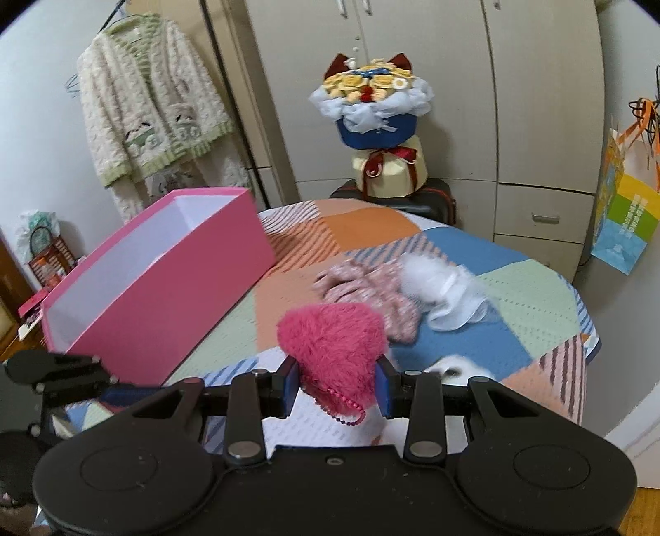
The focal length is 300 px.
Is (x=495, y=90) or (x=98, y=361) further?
(x=495, y=90)

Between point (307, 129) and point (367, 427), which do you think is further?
point (307, 129)

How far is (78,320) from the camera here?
0.333 m

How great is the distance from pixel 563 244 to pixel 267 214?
0.930 m

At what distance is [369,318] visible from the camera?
0.459ft

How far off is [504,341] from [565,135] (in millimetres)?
767

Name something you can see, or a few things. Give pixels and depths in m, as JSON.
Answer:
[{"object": "cardigan", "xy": [152, 111], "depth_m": 0.791}, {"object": "fuzzy pink heart", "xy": [334, 344], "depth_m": 0.133}, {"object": "flower bouquet", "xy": [371, 107], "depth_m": 0.554}, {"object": "pink box", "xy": [156, 285], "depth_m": 0.262}]

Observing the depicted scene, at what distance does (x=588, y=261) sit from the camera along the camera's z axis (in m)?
0.795

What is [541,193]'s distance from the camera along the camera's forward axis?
745 mm

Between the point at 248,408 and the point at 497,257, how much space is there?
0.357 metres

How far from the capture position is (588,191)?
2.159ft

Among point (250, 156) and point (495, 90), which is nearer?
point (495, 90)

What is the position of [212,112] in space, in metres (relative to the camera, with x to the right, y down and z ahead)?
(-0.450, -0.663, 0.943)

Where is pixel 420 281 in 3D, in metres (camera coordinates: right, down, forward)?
(0.076, -0.008, 0.261)

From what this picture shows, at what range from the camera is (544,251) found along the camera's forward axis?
86.1 cm

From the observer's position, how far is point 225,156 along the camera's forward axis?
3.767 feet

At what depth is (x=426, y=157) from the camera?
2.739 feet

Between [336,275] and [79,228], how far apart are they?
1.579 metres
